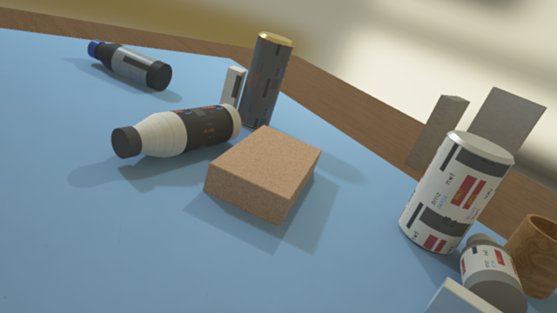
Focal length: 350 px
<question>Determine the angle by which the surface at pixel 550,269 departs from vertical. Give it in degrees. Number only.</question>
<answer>0</answer>
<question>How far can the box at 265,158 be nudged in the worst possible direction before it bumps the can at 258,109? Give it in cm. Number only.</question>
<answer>5.2</answer>
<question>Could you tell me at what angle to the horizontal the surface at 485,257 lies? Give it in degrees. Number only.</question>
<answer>37</answer>
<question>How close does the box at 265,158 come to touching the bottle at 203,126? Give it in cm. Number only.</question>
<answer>1.8</answer>
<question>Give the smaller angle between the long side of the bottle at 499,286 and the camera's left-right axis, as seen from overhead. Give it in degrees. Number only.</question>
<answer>66</answer>
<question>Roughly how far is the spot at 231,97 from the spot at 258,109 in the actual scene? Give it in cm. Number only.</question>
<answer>4.9</answer>
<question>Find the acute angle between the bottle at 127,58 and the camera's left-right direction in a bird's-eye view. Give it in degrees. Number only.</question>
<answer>20</answer>
